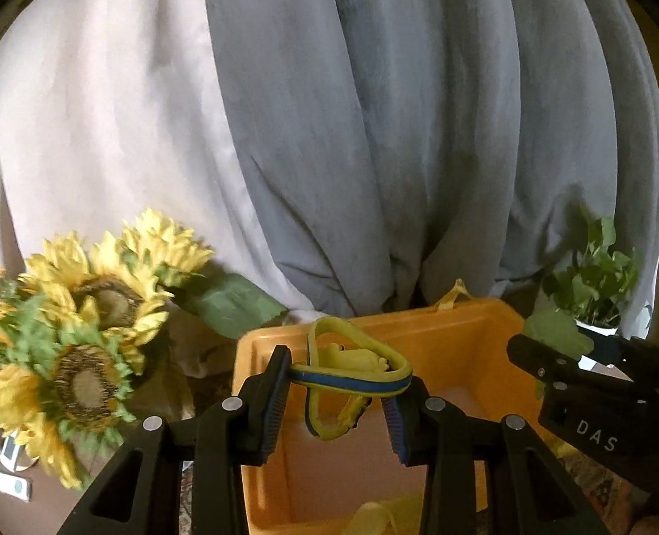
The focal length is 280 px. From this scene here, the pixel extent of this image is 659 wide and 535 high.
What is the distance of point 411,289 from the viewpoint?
0.36 m

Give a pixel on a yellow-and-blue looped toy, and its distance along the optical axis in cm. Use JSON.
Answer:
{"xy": [352, 375], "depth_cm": 8.7}

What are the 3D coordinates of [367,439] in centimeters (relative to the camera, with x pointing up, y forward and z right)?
(-19.1, 26.1, 4.2)

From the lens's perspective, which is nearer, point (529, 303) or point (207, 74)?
point (207, 74)

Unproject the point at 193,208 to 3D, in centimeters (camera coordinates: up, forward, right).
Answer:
(6.1, 25.3, -13.9)

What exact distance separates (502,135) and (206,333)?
0.44m

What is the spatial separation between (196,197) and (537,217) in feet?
1.47

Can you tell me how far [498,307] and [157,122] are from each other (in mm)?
413

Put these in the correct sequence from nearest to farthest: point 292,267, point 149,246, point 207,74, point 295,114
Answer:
point 149,246 < point 295,114 < point 207,74 < point 292,267

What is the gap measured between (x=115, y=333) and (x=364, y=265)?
26.3cm

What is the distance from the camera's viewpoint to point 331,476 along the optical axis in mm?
220

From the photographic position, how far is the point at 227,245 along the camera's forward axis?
0.29 m

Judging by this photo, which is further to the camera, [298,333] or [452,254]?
[452,254]

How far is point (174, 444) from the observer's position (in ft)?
0.19

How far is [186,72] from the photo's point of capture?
0.23 meters

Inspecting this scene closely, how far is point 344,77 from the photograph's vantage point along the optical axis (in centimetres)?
20.2

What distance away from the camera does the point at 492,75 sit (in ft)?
0.62

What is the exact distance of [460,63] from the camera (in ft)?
0.72
